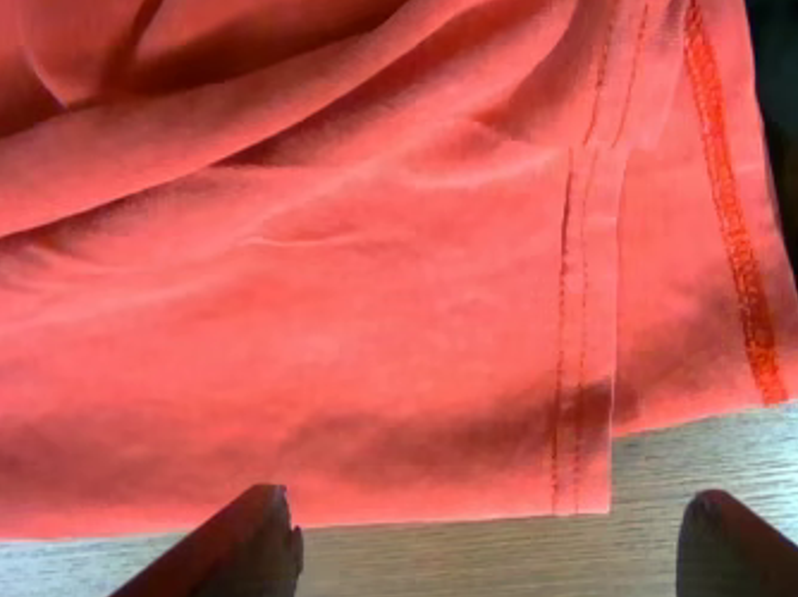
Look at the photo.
In the approach direction, what's the distance between the fingertips and the fabric at [249, 165]? Answer in millimetres. Digits only.
91
Tell me the sideways distance I'd have to cover to line up with the fabric at [249, 165]. Answer in millimetres. Digits only. Count right as positive.
-53
wrist view, fingers at the fabric at [249, 165], up or down?
up
